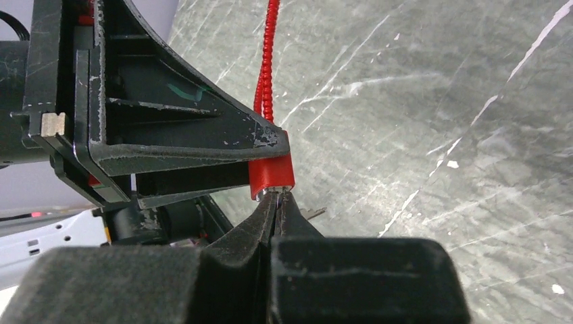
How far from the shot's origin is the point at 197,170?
6.51 inches

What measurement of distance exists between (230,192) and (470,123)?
1.067 feet

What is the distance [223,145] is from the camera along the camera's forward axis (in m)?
0.136

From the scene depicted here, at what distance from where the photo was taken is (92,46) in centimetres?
12.9

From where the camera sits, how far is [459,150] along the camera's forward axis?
247mm

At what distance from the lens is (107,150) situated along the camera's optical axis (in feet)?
0.348

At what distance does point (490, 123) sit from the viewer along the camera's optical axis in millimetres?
232

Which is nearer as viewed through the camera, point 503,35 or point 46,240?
point 503,35

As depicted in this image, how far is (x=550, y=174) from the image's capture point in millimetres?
210

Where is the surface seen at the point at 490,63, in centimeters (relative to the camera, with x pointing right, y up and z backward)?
(15.8, 7.7, -23.0)

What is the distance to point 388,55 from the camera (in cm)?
28.2

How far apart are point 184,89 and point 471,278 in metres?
0.264

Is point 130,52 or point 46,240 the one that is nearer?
point 130,52

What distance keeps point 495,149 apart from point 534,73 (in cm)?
6.1

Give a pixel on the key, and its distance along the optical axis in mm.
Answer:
[313,213], 346 mm

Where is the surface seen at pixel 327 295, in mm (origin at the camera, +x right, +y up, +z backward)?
(4, -14, -30)

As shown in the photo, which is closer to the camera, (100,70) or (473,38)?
(100,70)

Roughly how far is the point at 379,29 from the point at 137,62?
0.763ft
